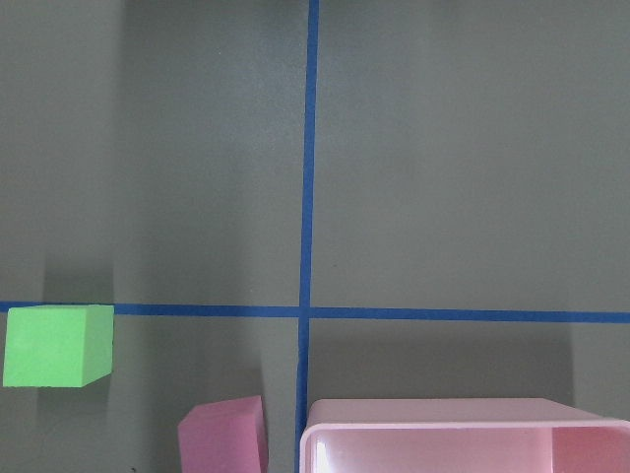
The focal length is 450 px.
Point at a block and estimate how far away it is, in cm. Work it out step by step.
Location: (57, 347)
Edges: (58, 305), (58, 386)
Size in pixels = 386 − 305 = 81 px
Actual size ≈ 6.2 cm
Depth = focal length × actual size / size in pixels = 450 × 6.2 / 81 = 34.4 cm
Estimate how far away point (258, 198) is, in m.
0.430
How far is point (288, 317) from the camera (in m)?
0.421
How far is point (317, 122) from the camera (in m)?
0.438
